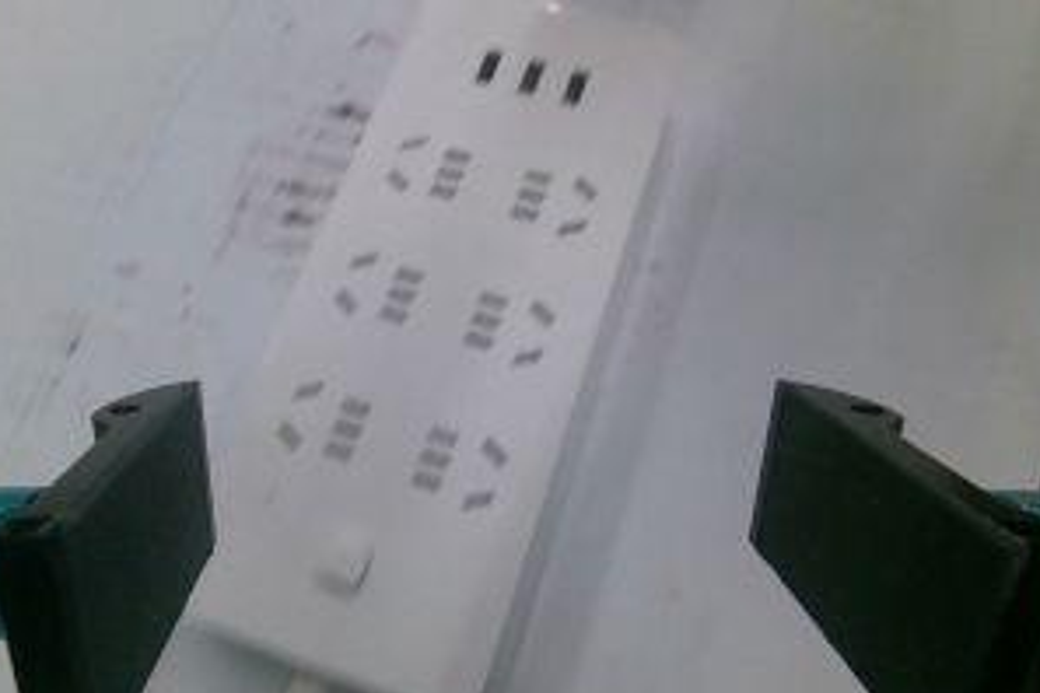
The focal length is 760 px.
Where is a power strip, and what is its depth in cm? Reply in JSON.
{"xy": [386, 463], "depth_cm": 20.1}
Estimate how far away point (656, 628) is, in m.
0.211
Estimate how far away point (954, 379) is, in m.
0.227
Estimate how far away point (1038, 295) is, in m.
0.233
